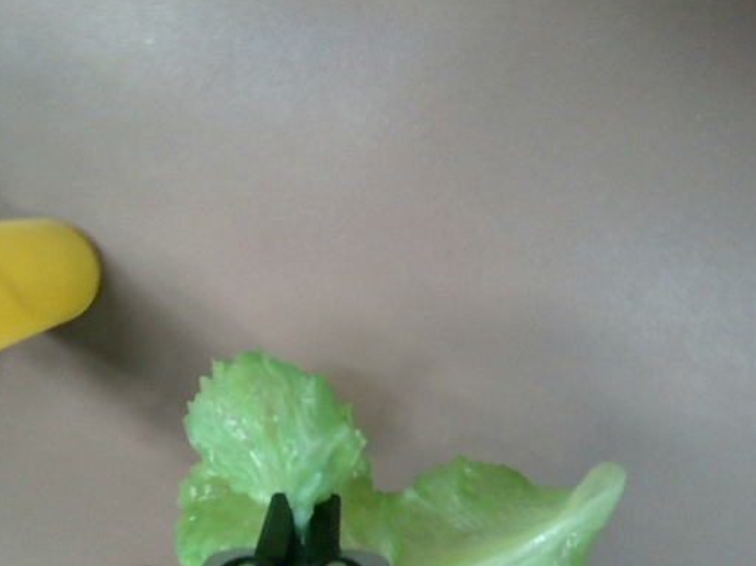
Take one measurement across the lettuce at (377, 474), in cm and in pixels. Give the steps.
Actual span ~ 12.3 cm
Endpoints: (201, 460), (620, 495)
Span in the image = sqrt((620 - 201)**2 + (495 - 460)**2) = 420 px
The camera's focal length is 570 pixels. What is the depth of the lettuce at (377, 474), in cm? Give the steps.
Depth = focal length * actual span / span in the image = 570 * 12.3 / 420 = 16.7 cm
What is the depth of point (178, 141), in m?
0.236
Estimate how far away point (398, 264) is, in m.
0.243
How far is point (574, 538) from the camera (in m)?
0.160
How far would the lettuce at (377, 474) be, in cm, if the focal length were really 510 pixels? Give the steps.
Depth = focal length * actual span / span in the image = 510 * 12.3 / 420 = 14.9 cm
